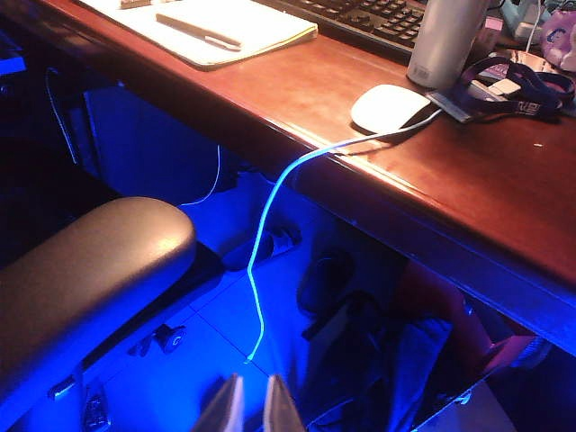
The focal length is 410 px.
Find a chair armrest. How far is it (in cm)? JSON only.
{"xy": [89, 271], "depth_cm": 30.4}
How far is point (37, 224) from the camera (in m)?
0.553
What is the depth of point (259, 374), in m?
1.033
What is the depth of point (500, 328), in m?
0.770
